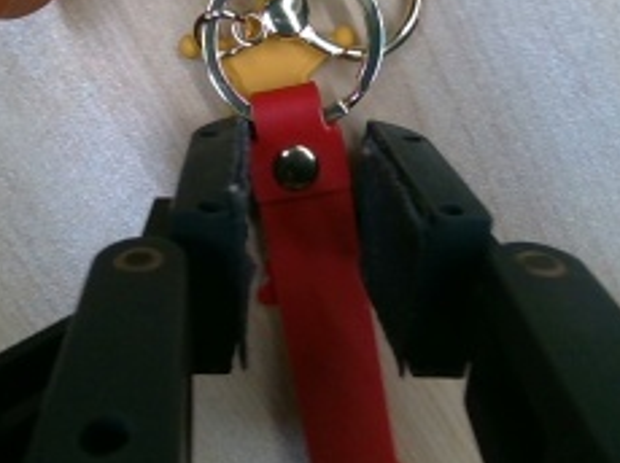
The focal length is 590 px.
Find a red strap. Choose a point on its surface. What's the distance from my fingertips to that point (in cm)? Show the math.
Where the fingertips would meet: at (301, 184), depth ≈ 11.2 cm
Red strap: at (305, 214), depth ≈ 9.7 cm
Forward = object depth - fingertip depth = 9.7 - 11.2 = -1.5 cm
Right of the fingertips ≈ 0.0 cm
Down from the fingertips ≈ 0.4 cm
Total distance = √(forward² + right² + down²) = √((-1.5)² + 0.0² + 0.4²) = 1.6 cm
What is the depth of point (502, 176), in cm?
11.2
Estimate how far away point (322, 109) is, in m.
0.096
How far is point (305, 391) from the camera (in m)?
0.112
